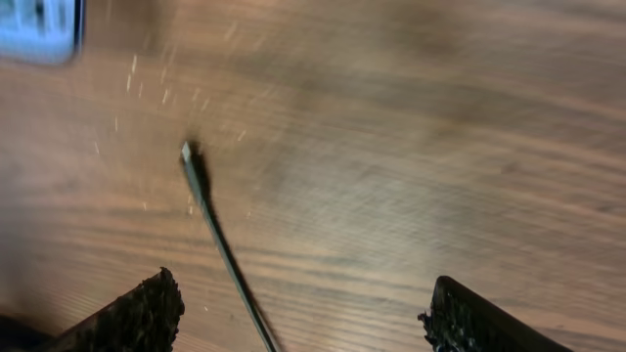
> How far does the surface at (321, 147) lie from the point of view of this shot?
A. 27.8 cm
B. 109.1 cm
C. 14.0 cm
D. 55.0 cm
C
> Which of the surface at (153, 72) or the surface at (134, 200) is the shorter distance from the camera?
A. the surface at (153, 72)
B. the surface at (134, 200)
A
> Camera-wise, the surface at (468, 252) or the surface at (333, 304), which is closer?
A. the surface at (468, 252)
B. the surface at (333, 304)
A
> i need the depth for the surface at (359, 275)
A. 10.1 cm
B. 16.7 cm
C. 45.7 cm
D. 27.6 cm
B
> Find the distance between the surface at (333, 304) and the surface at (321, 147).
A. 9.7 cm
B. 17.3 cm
A
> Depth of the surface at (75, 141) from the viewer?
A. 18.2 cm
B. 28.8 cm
A
